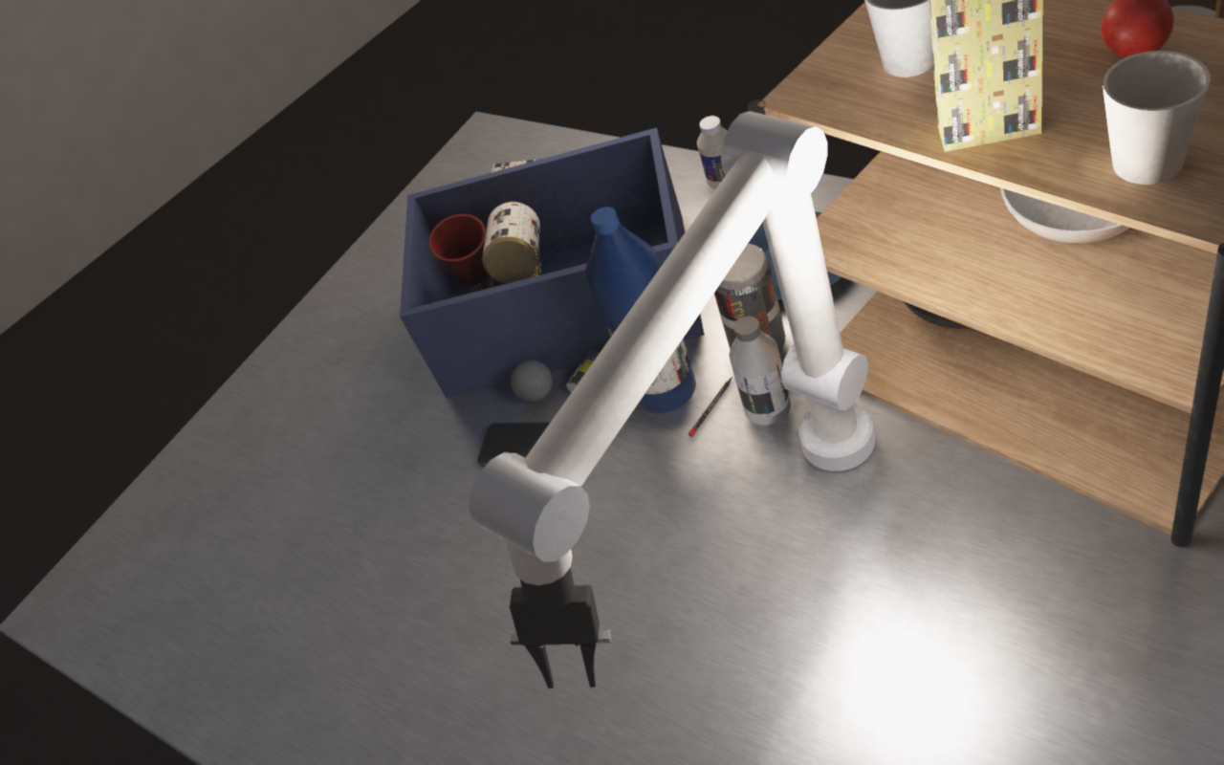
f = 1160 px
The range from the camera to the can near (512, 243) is 5.1 feet.
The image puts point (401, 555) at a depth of 4.9 feet.
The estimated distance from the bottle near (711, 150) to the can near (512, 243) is 1.3 feet.
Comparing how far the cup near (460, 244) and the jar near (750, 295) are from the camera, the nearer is the jar.
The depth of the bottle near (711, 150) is 5.7 feet.
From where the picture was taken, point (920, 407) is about 4.7 feet away.
